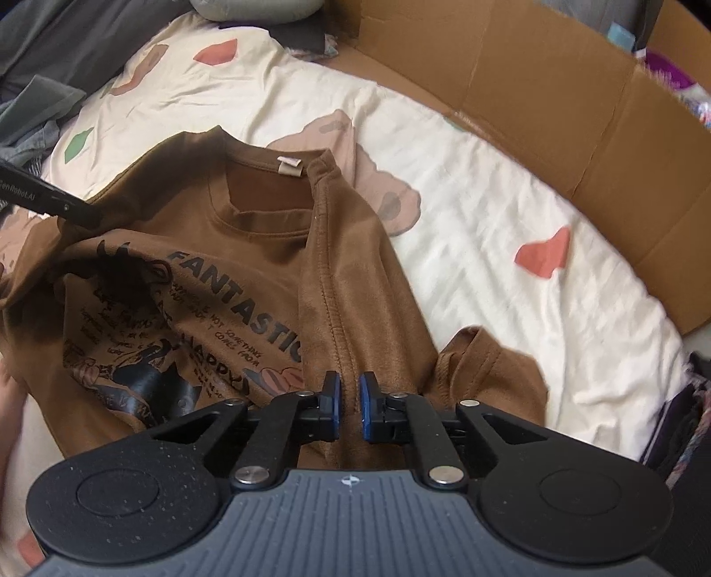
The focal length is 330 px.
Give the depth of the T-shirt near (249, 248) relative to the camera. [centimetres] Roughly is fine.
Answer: About 26 cm
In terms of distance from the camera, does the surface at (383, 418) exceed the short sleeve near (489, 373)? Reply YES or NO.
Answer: NO
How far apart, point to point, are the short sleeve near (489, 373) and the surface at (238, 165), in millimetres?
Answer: About 279 mm
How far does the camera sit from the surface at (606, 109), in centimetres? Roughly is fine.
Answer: About 22 cm
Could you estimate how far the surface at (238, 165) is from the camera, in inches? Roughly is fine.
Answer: About 11 in
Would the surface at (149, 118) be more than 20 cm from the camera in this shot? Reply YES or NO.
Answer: YES
